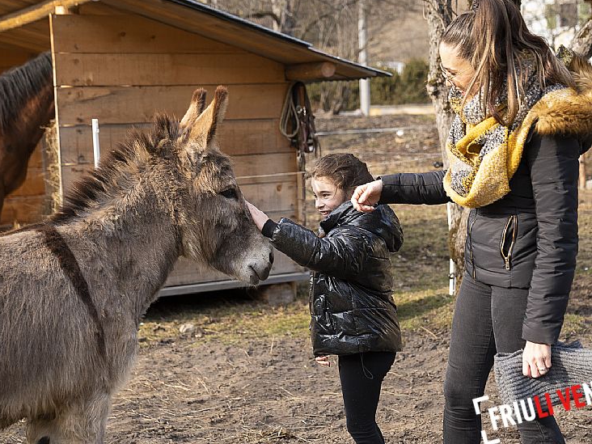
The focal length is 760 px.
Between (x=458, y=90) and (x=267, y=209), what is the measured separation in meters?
4.57

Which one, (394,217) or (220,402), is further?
(220,402)

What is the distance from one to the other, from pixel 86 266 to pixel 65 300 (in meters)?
0.18

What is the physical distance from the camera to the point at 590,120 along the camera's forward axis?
2585mm

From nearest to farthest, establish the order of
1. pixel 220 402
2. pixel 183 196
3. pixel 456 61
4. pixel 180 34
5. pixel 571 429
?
pixel 456 61 → pixel 183 196 → pixel 571 429 → pixel 220 402 → pixel 180 34

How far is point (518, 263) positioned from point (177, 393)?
3.27 meters

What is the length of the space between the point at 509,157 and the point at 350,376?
3.93ft

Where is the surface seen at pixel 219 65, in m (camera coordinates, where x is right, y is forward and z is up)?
(-0.71, 7.09, 1.45)

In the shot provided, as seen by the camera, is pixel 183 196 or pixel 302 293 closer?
pixel 183 196

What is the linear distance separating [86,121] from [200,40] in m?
1.30

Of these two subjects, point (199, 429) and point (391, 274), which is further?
point (199, 429)

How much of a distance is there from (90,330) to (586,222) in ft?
28.2

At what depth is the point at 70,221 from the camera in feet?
10.6

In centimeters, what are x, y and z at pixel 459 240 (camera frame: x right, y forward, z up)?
(138, 635, -16)

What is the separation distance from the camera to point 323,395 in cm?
518

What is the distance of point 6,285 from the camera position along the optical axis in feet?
9.32

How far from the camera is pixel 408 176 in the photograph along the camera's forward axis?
3230 millimetres

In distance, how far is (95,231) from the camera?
3182 millimetres

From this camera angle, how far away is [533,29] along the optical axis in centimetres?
2744

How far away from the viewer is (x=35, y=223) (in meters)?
3.32

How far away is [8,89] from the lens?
756 cm

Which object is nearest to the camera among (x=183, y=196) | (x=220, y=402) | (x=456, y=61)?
(x=456, y=61)

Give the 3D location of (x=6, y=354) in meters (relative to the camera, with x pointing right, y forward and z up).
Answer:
(-1.04, 2.78, -0.48)
